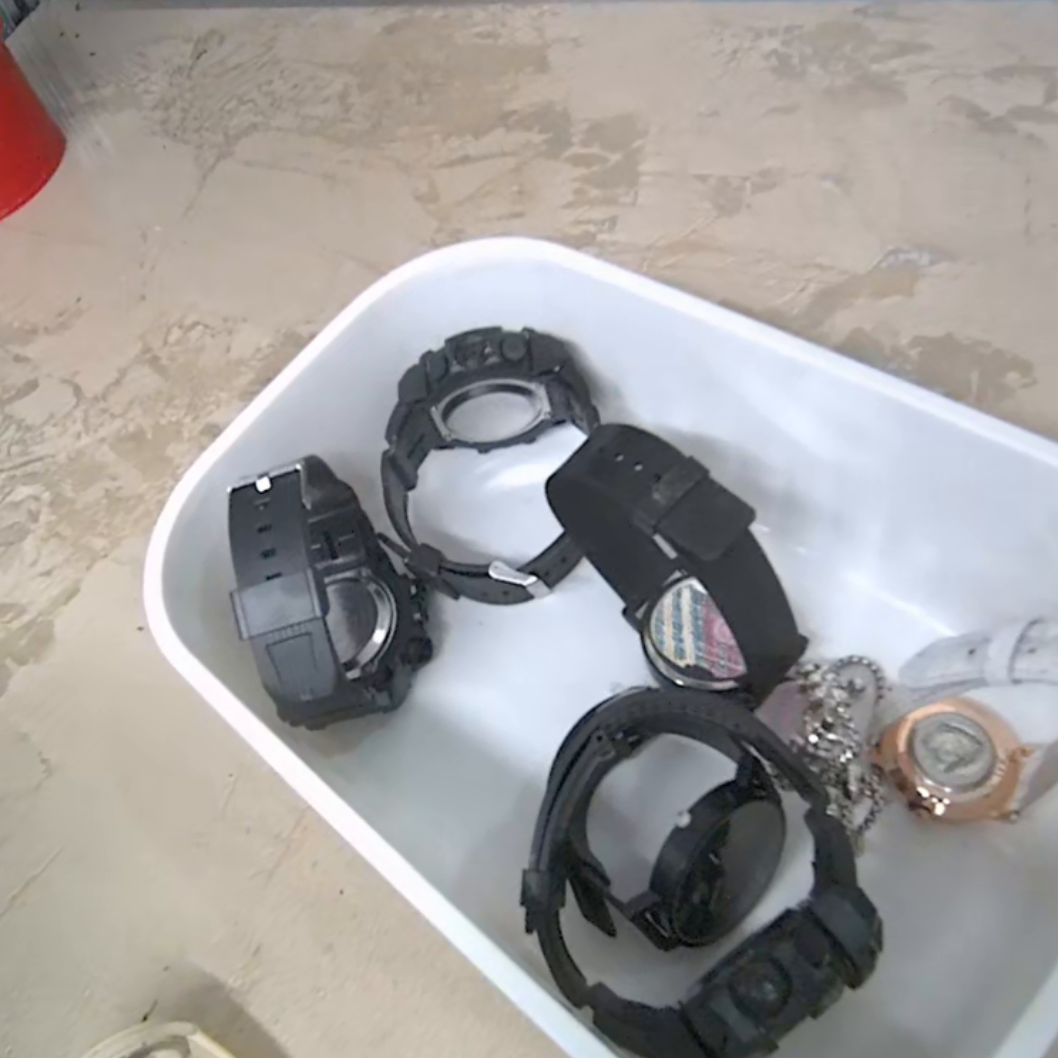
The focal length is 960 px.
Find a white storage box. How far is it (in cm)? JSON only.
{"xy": [937, 524], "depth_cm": 25.2}
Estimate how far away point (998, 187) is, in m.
0.347
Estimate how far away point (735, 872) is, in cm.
24.0
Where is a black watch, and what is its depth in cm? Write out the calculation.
Location: (291, 530)
Opposite edges: (270, 474), (376, 712)
Span in the image = sqrt((376 - 270)**2 + (712 - 474)**2) = 261 px
Physical span ~ 7.2 cm
Depth = focal length * physical span / span in the image = 960 * 7.2 / 261 = 26.5 cm
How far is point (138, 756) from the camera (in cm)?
33.3
